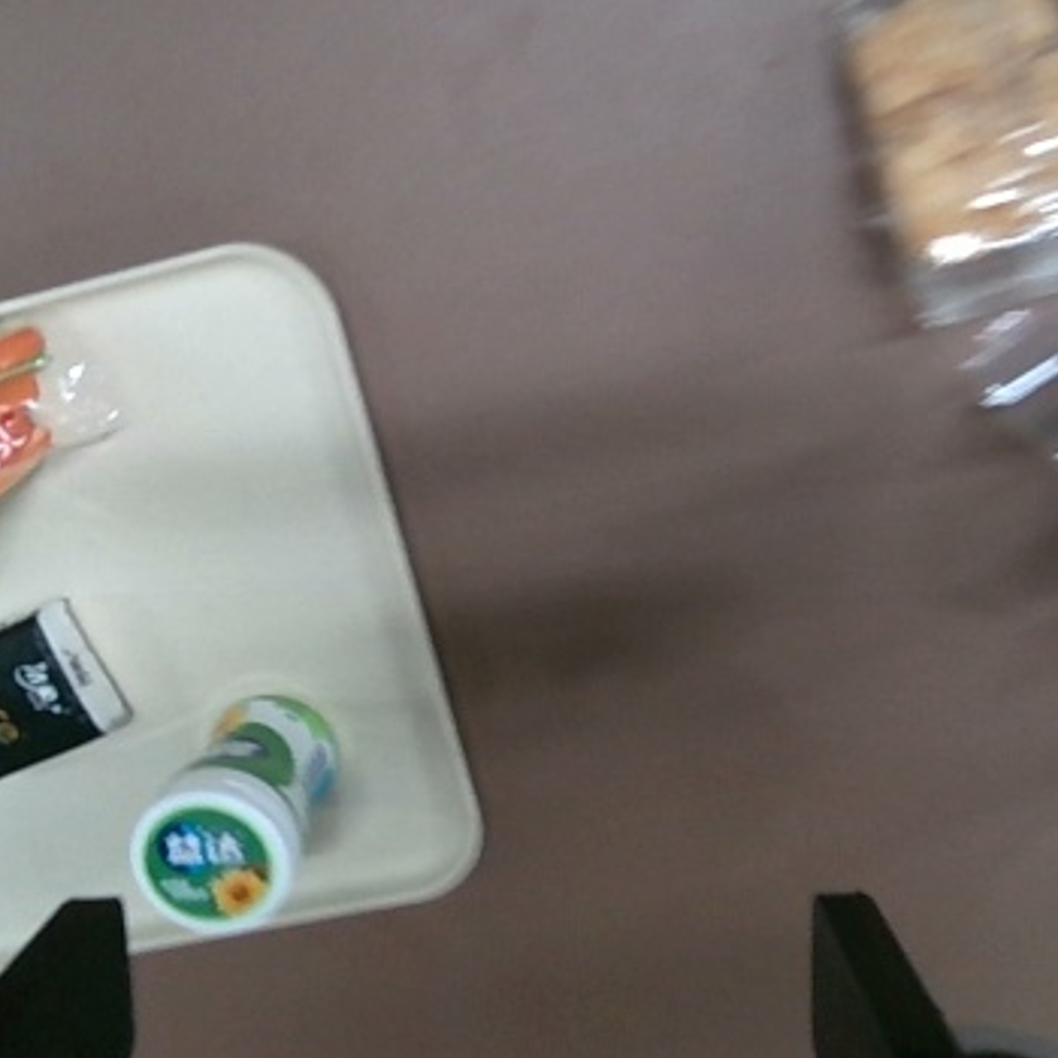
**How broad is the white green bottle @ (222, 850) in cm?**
4.9

